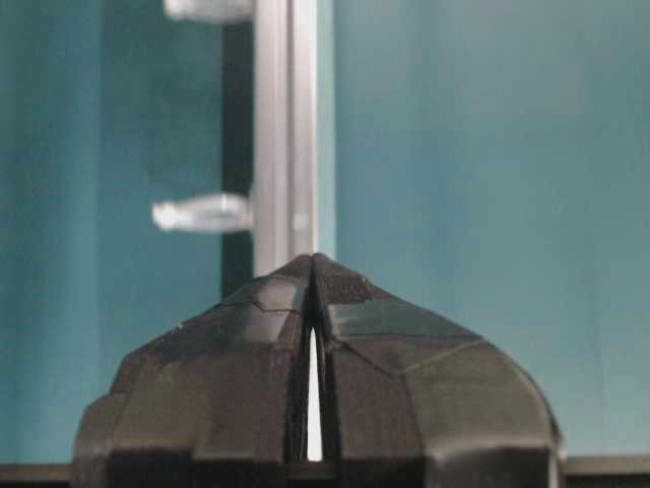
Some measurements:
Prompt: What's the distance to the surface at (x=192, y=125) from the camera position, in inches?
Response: About 14.0 inches

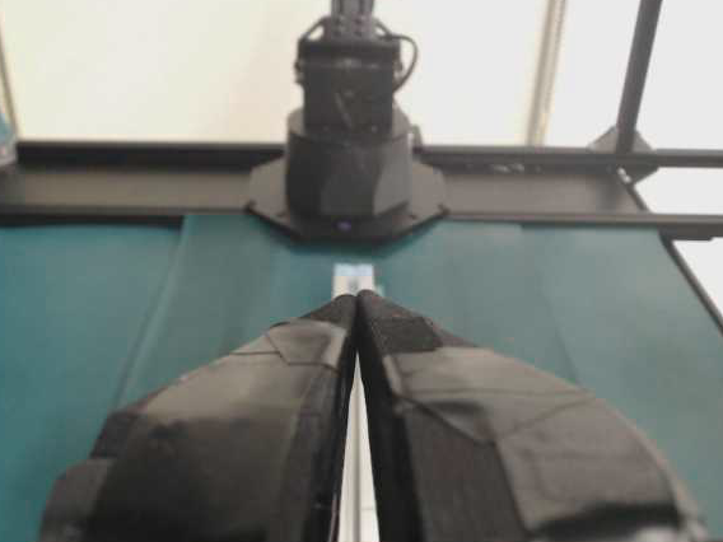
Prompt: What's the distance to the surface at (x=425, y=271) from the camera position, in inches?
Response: About 28.6 inches

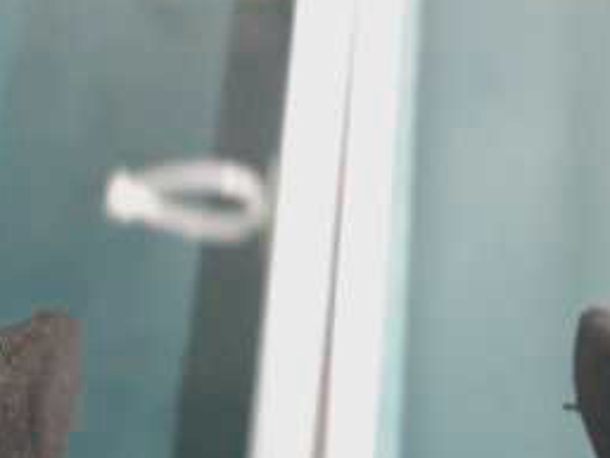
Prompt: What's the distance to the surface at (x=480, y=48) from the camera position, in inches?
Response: About 19.9 inches

